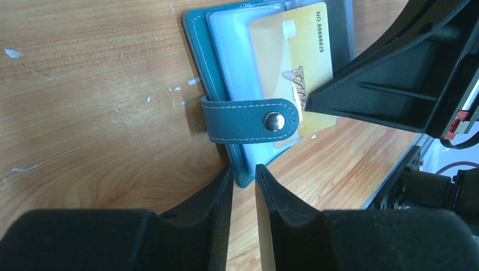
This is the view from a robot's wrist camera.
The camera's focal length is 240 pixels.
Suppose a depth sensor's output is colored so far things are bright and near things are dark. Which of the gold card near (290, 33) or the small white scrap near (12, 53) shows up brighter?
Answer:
The gold card
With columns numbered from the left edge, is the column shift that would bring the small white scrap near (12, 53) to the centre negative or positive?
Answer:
Positive
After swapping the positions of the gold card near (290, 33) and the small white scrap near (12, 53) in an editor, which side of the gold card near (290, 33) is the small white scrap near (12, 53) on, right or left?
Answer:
Right
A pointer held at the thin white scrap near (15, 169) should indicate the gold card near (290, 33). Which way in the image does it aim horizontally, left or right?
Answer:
Right
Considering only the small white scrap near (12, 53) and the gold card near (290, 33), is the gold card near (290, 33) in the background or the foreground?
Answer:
The background
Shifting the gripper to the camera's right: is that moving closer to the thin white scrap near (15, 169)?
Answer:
No
